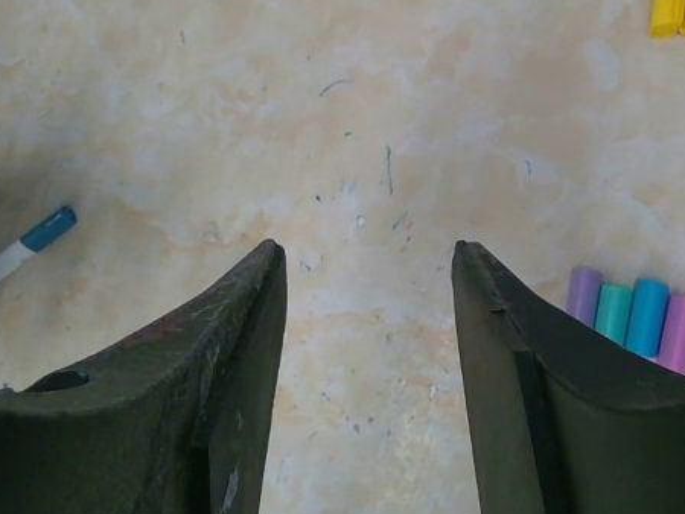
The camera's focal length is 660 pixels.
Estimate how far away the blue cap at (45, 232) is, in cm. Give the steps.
Physical span ~ 3.3 cm
Opposite edges: (26, 247), (73, 212)
Span in pixels = sqrt((73 - 26)**2 + (247 - 212)**2) = 59 px
Depth = focal length * physical span / span in pixels = 660 * 3.3 / 59 = 36.9 cm
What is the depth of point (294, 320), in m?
0.317
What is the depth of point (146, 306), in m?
0.344
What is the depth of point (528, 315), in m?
0.098
